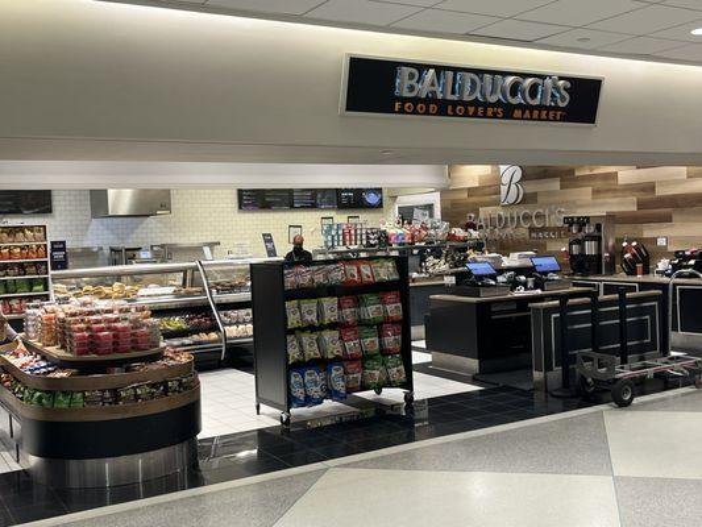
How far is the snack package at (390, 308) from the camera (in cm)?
734.0
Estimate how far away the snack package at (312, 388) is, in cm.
689.1
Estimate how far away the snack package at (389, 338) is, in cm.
734.8
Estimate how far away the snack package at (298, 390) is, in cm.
683.6
